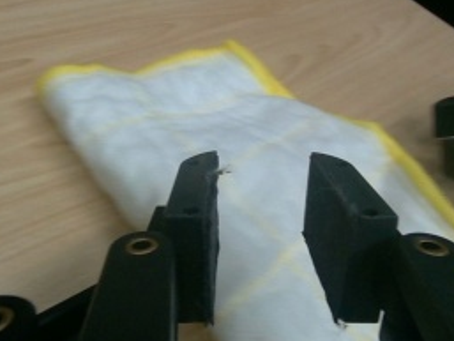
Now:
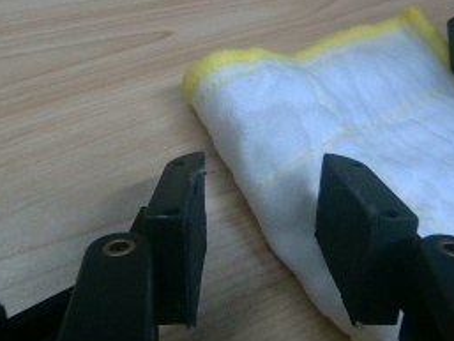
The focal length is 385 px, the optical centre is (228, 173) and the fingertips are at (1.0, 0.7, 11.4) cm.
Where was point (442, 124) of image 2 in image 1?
[239, 112]
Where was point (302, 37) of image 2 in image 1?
[139, 57]
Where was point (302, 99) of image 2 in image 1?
[120, 97]
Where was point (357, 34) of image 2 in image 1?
[187, 56]
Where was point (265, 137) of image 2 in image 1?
[89, 123]
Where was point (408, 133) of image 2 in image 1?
[212, 118]
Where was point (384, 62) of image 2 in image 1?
[203, 74]
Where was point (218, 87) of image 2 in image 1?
[55, 92]
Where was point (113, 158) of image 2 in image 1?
out of view
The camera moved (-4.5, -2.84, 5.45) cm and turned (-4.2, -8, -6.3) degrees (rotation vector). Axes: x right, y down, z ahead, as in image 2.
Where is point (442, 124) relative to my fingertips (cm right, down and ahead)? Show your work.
Same point in image 1: (239, 112)
Lens distortion: small
With the camera's turn undone = (239, 112) rotated by (4.2, 8, 6.3) degrees = (302, 86)
Disparity in x = 302 - 442 = -140 px
Pixels from centre = 302 - 228 = 74 px
Depth = (focal length * move right - pixels from centre * move ahead) / disparity = (385 * (-4.5) - 74 * 5.45) / (-140) = (-1732.5 - 403.3) / (-140) = -2135.8 / (-140) = 15.3 cm
Right of the camera = (x - centre x) * depth / focal length = (442 - 228) * 15.3 / 385 = 8.5 cm
Down from the camera = (y - centre y) * depth / focal length = (124 - 173) * 15.3 / 385 = -1.9 cm
From the fingertips = (right, down, depth) - fingertips = (8.5, -1.9, 15.3) - (1.0, 0.7, 11.4) = (7.5, -2.6, 3.9) cm
Would closing now pinch that exact spot? no
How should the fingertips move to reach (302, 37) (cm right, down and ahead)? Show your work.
Same point in image 1: (139, 57)
Lens distortion: small
With the camera's turn undone = (139, 57) rotated by (4.2, 8, 6.3) degrees = (207, 22)
Disparity in x = 207 - 302 = -95 px
Pixels from centre = 207 - 228 = -21 px
Depth = (focal length * move right - pixels from centre * move ahead) / disparity = (385 * (-4.5) - (-21) * 5.45) / (-95) = (-1732.5 - (-114.45)) / (-95) = -1618.05 / (-95) = 17.0 cm
Right of the camera = (x - centre x) * depth / focal length = (302 - 228) * 17.0 / 385 = 3.3 cm
Down from the camera = (y - centre y) * depth / focal length = (37 - 173) * 17.0 / 385 = -6.0 cm
From the fingertips = (right, down, depth) - fingertips = (3.3, -6.0, 17.0) - (1.0, 0.7, 11.4) = (2.3, -6.7, 5.6) cm
Would closing now pinch that exact spot? no
